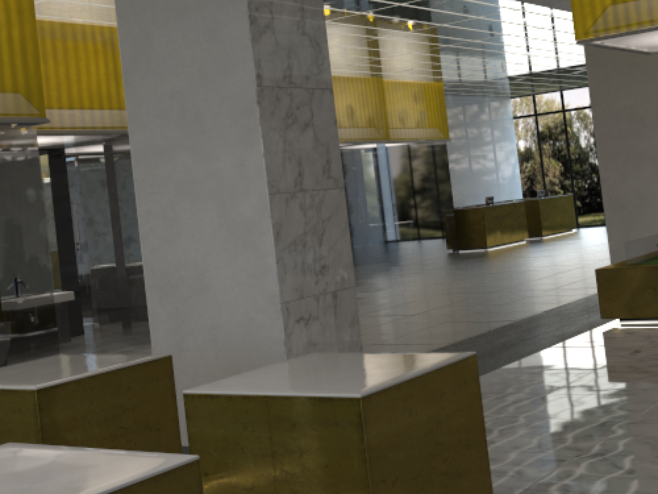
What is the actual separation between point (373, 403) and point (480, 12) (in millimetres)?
19107

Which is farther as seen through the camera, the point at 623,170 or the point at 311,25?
the point at 623,170

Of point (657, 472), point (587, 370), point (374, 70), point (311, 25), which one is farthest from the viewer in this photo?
point (374, 70)

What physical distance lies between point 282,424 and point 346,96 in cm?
2729

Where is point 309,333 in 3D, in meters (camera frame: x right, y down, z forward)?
(-0.21, 0.81, 10.73)

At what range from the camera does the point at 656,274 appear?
16.9 m

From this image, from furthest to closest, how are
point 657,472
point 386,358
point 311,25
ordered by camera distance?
point 311,25 → point 657,472 → point 386,358

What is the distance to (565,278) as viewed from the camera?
2593 centimetres

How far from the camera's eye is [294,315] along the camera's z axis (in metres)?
10.5

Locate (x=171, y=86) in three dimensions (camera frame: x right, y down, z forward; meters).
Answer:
(-1.53, -1.56, 10.79)

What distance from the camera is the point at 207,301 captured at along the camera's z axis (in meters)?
10.8

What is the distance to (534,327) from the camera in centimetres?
1793

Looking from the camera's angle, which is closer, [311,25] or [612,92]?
[311,25]

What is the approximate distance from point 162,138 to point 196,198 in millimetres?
708

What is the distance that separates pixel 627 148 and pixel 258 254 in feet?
45.4

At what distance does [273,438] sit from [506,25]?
2169 cm

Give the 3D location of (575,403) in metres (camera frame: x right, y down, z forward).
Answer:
(2.37, 1.53, 11.70)

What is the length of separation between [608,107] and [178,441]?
15.7 meters

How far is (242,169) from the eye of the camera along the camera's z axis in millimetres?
10443

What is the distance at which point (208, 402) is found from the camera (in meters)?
6.98

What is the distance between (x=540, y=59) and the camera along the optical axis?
35.9 metres

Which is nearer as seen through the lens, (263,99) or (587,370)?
(263,99)

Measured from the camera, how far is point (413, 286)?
27635mm
